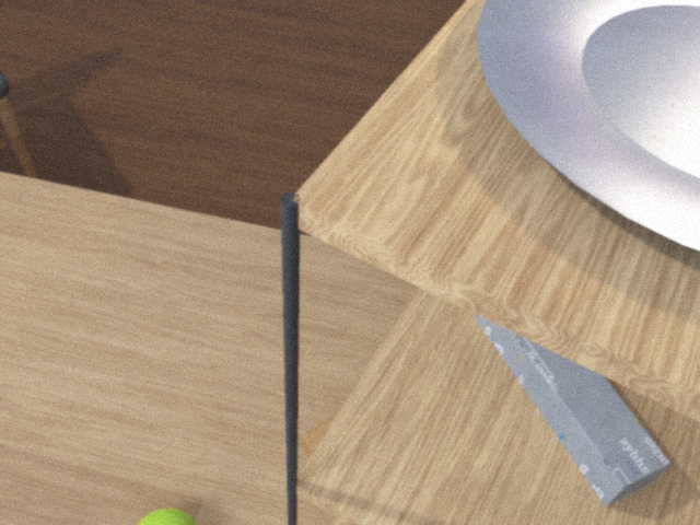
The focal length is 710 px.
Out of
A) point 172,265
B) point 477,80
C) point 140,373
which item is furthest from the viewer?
point 172,265

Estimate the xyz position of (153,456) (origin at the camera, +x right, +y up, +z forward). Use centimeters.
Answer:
(-23.9, -23.6, 85.9)

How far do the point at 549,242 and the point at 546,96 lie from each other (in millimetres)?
78

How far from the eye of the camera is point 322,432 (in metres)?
0.849

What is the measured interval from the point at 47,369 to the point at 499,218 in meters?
0.800

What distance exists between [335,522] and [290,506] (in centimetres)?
27.9

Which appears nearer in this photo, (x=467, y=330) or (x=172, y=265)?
(x=467, y=330)

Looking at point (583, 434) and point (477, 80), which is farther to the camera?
point (583, 434)

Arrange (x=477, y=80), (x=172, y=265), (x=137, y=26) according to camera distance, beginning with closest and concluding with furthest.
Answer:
(x=477, y=80), (x=172, y=265), (x=137, y=26)

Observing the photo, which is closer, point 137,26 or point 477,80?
point 477,80

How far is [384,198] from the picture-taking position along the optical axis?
0.945ft

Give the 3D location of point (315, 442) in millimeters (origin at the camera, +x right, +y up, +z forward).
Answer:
(-41, -214, 841)

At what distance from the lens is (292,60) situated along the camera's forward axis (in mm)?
2351

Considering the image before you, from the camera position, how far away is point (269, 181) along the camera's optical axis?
1998mm

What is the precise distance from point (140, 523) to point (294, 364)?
476 mm

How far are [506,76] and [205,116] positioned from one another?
1.933 m

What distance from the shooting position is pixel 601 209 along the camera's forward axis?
292 mm

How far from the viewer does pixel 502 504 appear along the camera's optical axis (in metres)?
0.522

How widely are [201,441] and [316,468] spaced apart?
0.385 meters

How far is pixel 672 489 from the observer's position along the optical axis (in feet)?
1.764

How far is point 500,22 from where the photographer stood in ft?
1.146

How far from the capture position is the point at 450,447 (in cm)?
54.8

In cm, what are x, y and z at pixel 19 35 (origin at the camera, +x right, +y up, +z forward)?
(-109.9, 75.4, 234.4)
